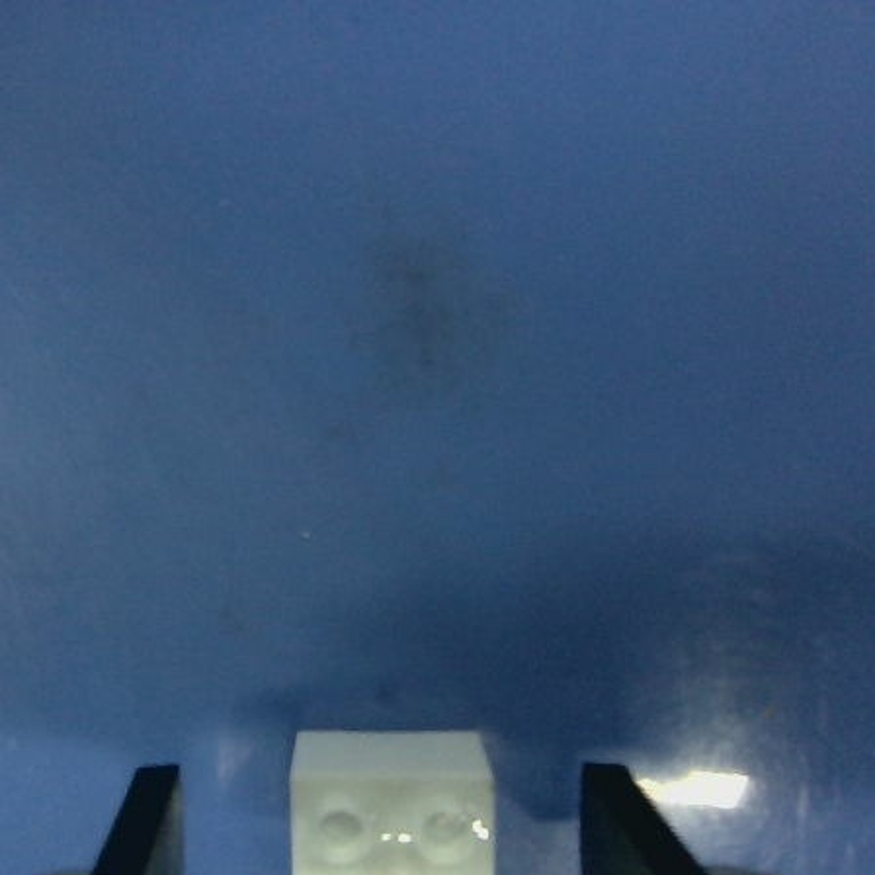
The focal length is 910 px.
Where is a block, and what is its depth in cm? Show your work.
Position in the image: (393, 809)
Edges: (291, 834), (493, 834)
Apparent size = 493 − 291 = 202 px
Physical size ≈ 3.2 cm
Distance from the camera = focal length × physical size ÷ apparent size = 910 × 3.2 ÷ 202 = 14.4 cm
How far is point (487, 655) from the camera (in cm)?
16.3
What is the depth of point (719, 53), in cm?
15.3
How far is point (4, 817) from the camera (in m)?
0.170
